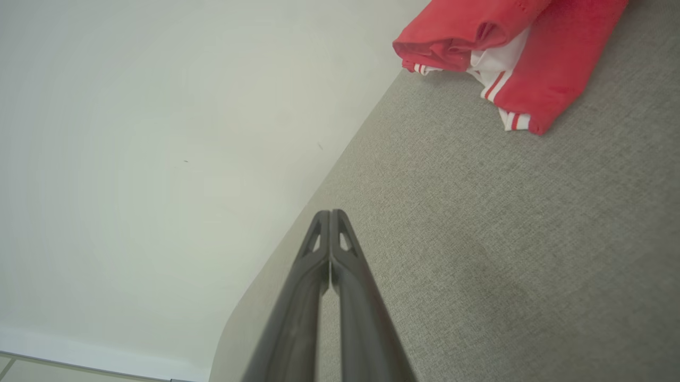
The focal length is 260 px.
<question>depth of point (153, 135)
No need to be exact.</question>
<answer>The depth is 53 cm.</answer>
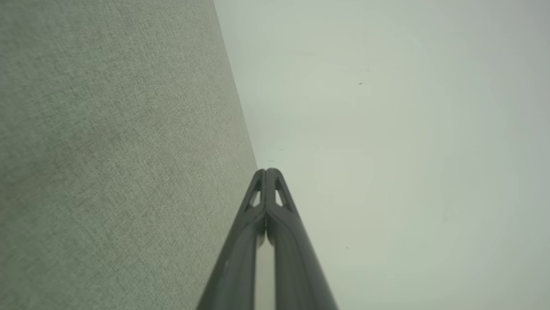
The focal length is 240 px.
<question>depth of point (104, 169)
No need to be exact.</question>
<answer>The depth is 15 cm.</answer>
